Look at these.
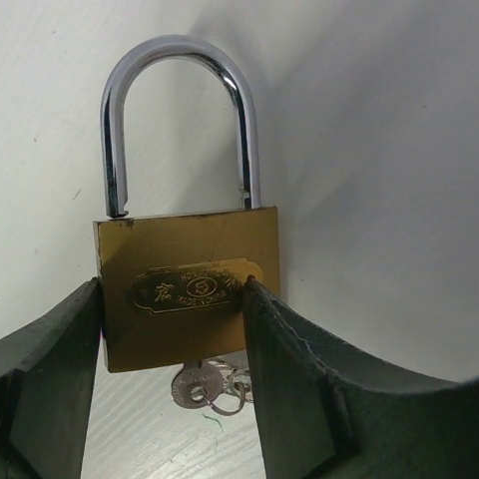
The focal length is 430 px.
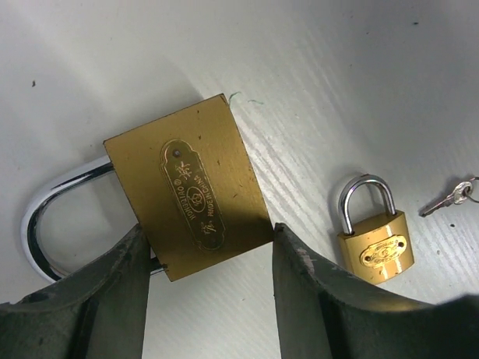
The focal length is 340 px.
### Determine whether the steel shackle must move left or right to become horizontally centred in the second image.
left

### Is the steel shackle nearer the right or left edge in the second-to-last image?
left

